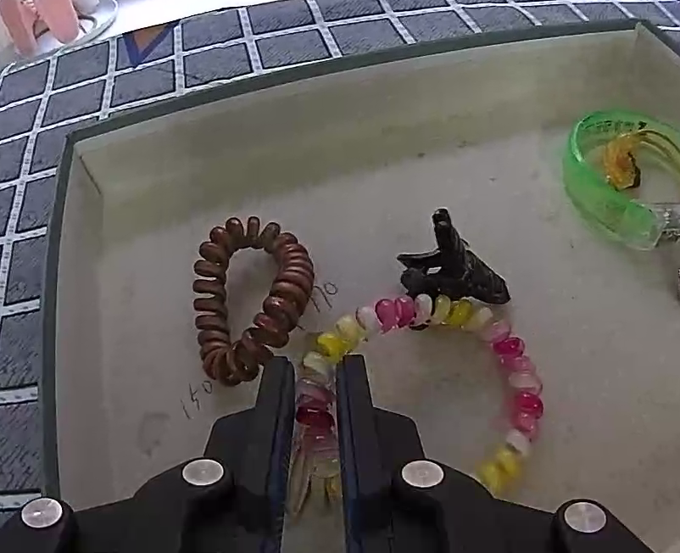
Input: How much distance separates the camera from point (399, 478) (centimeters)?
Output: About 8.1 centimeters
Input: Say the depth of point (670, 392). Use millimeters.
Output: About 143 millimeters
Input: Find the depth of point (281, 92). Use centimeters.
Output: About 19.9 centimeters
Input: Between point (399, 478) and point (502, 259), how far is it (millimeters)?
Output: About 114 millimeters
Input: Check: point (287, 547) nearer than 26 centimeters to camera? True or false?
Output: True
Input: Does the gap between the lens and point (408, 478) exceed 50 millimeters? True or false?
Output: True
